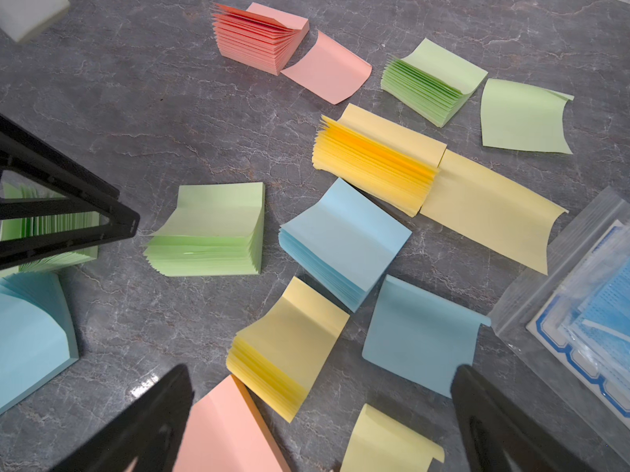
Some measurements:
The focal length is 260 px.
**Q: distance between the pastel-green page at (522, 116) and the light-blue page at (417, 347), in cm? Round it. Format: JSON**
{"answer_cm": 24}

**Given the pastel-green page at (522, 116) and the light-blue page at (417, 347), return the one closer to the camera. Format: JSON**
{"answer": "light-blue page"}

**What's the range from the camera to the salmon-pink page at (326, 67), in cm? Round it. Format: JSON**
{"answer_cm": 30}

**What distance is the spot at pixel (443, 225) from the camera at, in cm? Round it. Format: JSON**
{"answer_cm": 23}

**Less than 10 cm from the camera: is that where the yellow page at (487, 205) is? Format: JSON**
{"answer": false}

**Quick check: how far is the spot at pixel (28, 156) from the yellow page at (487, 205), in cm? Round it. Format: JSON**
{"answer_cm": 31}

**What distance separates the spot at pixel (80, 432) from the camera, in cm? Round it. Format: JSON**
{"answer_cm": 20}

